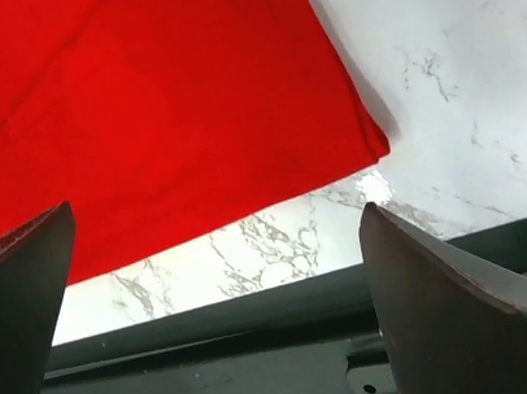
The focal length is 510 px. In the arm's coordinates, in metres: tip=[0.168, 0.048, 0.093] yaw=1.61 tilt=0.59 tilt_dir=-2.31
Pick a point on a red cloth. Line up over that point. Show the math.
Red cloth: at (52, 21)
Going straight down, the gripper lands at: (298, 118)
Gap right in the picture: about -0.124 m
Gap up in the picture: about 0.030 m
Picture right, in the arm's axes = (cos(yaw), sin(yaw)) = (cos(1.61), sin(1.61)) = (-0.039, 0.999)
Picture up, in the arm's axes = (-sin(yaw), cos(yaw)) = (-0.999, -0.039)
Move = gap right * picture right + gap up * picture up = -0.124 * (-0.039, 0.999) + 0.030 * (-0.999, -0.039) = (-0.025, -0.125) m
New position = tip + move = (0.168, 0.048) + (-0.025, -0.125) = (0.143, -0.077) m
Length of the move = sqrt((-0.025)^2 + (-0.125)^2) = 0.127 m
Lined up already (within 0.02 m)? 0.127 >= 0.02, so no
